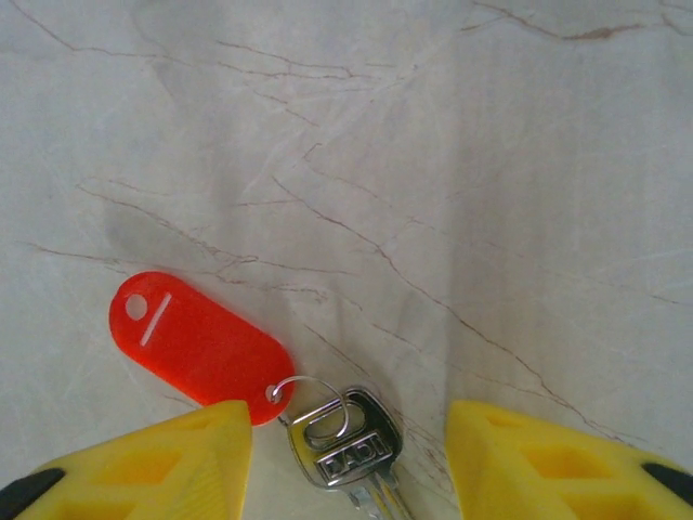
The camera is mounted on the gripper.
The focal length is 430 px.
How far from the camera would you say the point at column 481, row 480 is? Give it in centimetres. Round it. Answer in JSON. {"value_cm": 7}
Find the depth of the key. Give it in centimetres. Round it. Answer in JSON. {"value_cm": 10}
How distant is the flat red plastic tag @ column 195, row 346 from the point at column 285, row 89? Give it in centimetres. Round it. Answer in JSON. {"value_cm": 6}
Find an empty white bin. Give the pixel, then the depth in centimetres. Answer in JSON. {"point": null, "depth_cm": null}
